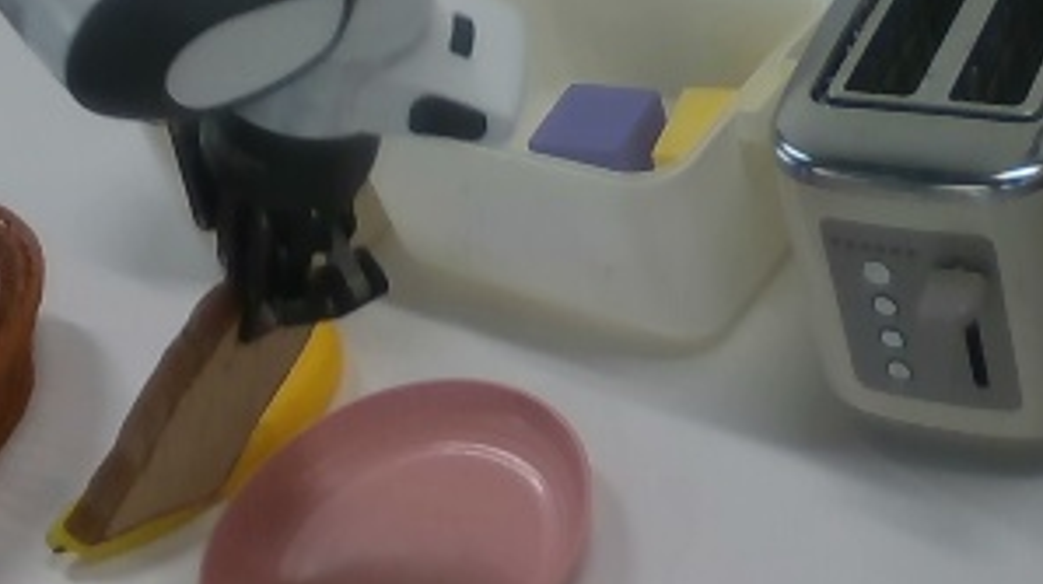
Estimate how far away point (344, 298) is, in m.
0.898
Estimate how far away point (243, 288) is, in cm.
97.7
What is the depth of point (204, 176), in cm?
95.2
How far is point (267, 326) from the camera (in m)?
0.966
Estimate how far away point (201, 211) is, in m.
0.959
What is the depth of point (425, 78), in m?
0.828
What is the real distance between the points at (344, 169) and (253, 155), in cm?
3.8
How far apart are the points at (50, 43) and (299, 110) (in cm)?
13.6
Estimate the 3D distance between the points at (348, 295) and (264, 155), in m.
0.083
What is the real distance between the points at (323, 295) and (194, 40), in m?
0.229
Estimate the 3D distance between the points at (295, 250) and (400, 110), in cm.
11.2
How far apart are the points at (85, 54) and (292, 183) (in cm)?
17.8
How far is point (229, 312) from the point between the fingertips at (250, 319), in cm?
1.2
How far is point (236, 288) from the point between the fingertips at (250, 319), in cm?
2.5
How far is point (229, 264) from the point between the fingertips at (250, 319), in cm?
4.5
